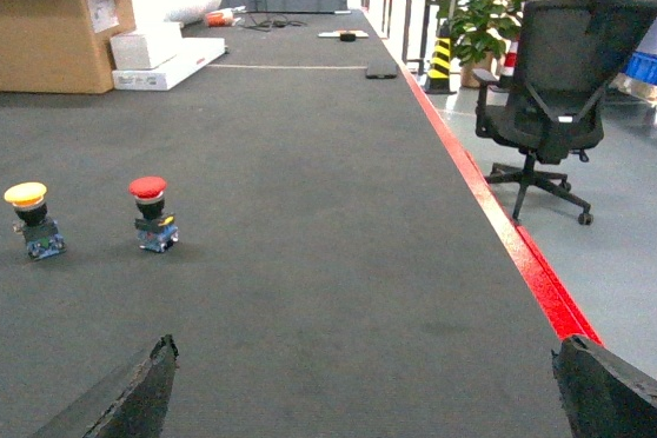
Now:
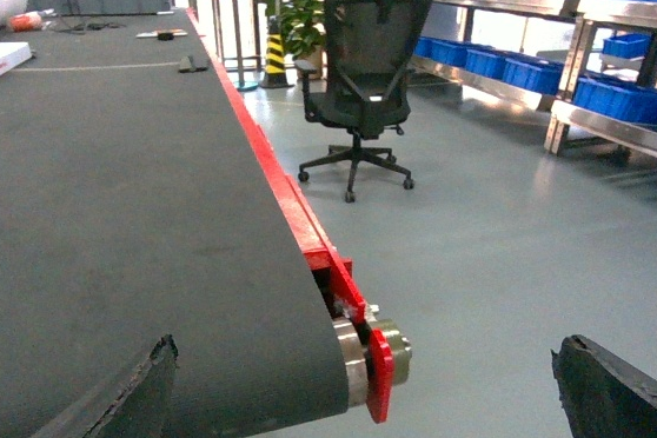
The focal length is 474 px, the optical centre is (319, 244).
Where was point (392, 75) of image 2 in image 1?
[590, 94]
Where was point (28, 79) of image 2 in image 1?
[222, 75]
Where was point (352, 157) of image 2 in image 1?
[521, 180]
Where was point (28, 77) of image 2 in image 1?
[222, 73]
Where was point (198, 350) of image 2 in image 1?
out of view
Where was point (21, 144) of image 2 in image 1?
[218, 147]
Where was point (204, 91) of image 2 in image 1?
[397, 102]
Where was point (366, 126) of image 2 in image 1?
[548, 149]
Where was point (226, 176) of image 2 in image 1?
[440, 216]
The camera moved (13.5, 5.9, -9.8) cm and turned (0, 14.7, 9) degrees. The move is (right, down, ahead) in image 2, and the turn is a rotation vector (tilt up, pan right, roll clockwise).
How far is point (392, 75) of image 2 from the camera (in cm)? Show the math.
Match in image 1: (590, 94)
Lens distortion: small
With the camera's turn undone = (590, 94) rotated by (0, -14.7, -9) degrees = (424, 81)
Disparity in x = 424 − 392 = 32 px
Pixels from centre = 424 − 319 = 105 px
Depth = (focal length × move right − pixels from centre × move ahead) ÷ disparity = (474 × 13.5 − 105 × (-9.8)) ÷ 32 = (6399 − (-1029)) ÷ 32 = 7428 ÷ 32 = 232.1 cm
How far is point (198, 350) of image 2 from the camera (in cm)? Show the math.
Match in image 1: out of view, so can't triangulate
Estimated depth ≈ 41.0 cm
